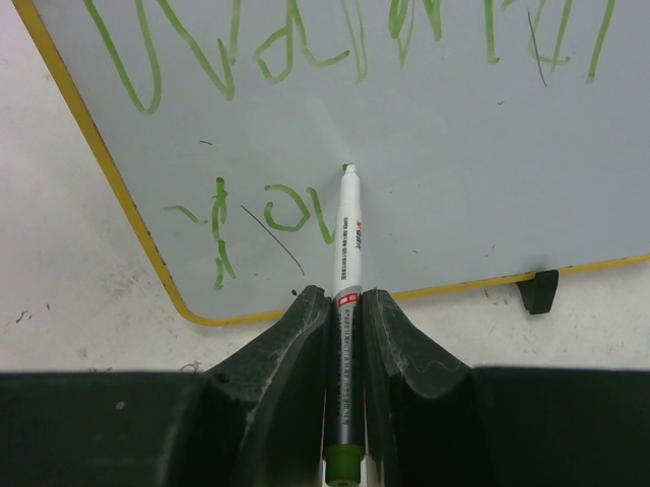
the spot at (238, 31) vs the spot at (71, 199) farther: spot at (71, 199)
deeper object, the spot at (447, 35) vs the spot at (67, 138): spot at (67, 138)
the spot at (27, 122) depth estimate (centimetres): 34.4
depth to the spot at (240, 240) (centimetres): 22.1
